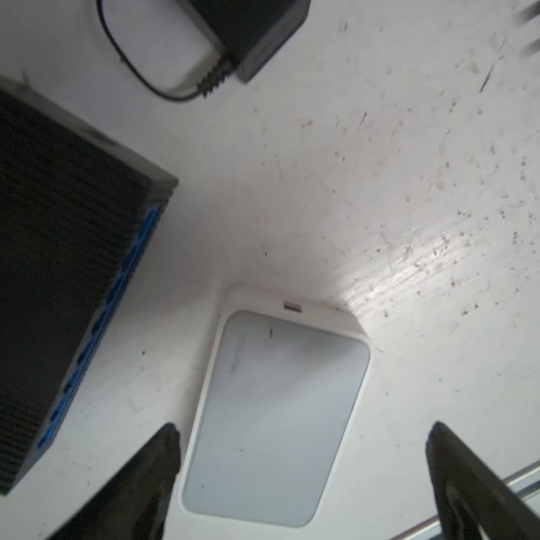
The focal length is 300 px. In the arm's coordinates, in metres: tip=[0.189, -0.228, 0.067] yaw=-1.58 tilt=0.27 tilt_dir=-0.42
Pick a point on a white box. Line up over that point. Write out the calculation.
White box: pixel (273, 421)
Spot straight below the gripper: (288, 368)
Offset right in the picture ≈ -0.007 m
Offset up in the picture ≈ -0.025 m
Picture right, in the arm's axes = (cos(yaw), sin(yaw)) = (cos(-1.58), sin(-1.58)) = (-0.009, -1.000)
Picture up, in the arm's axes = (-sin(yaw), cos(yaw)) = (1.000, -0.009)
Move = offset right * picture right + offset up * picture up = -0.007 * (-0.009, -1.000) + (-0.025) * (1.000, -0.009) = (-0.025, 0.007) m
New position = tip + move = (0.189, -0.228) + (-0.025, 0.007) = (0.164, -0.221) m
Length of the move = sqrt((-0.025)^2 + 0.007^2) = 0.026 m
Lined up before moving (within 0.02 m)? 0.026 >= 0.02, so no
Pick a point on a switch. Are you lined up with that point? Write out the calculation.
Switch: pixel (2, 280)
Spot straight below the gripper: (288, 368)
Offset right in the picture ≈ -0.101 m
Offset up in the picture ≈ 0.041 m
Picture right, in the arm's axes = (cos(yaw), sin(yaw)) = (cos(-1.58), sin(-1.58)) = (-0.009, -1.000)
Picture up, in the arm's axes = (-sin(yaw), cos(yaw)) = (1.000, -0.009)
Move = offset right * picture right + offset up * picture up = -0.101 * (-0.009, -1.000) + 0.041 * (1.000, -0.009) = (0.042, 0.101) m
New position = tip + move = (0.189, -0.228) + (0.042, 0.101) = (0.231, -0.127) m
Length of the move = sqrt(0.042^2 + 0.101^2) = 0.109 m
Lined up (within 0.02 m)? 0.109 >= 0.02, so no
